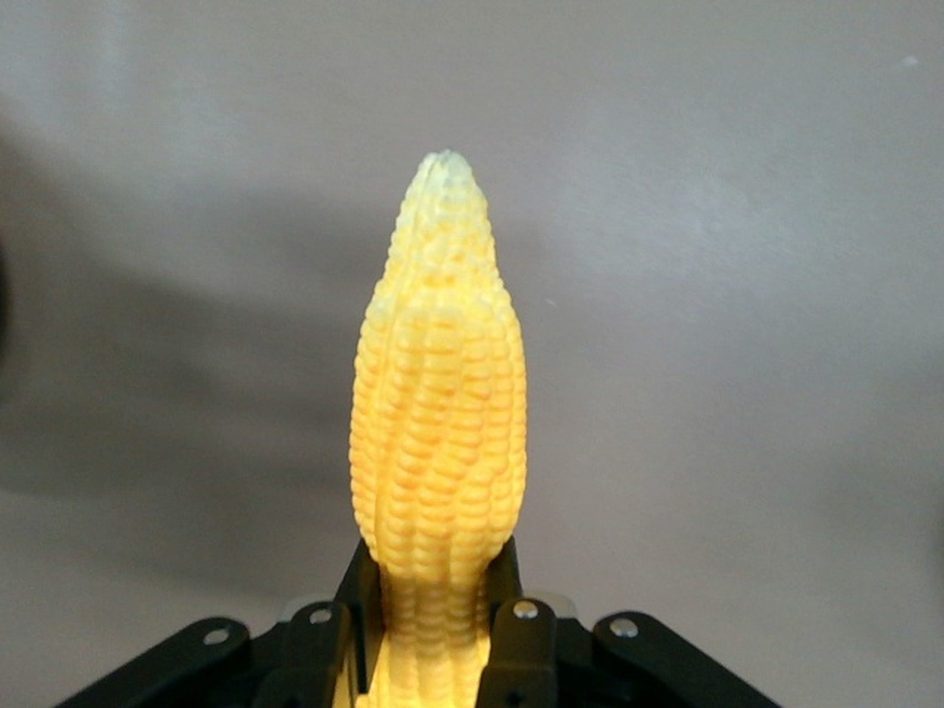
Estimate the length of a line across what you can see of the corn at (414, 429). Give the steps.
Real size ≈ 4.1 cm
Edge pixels: (351, 429), (524, 429)
Size in the image = 524 - 351 = 173 px
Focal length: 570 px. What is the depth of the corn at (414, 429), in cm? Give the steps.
Depth = focal length * real size / size in the image = 570 * 4.1 / 173 = 13.5 cm
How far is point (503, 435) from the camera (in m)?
0.128
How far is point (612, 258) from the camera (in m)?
0.345
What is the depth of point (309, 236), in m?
0.358
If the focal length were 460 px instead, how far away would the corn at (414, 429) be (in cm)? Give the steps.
Depth = focal length * real size / size in the image = 460 * 4.1 / 173 = 10.9 cm
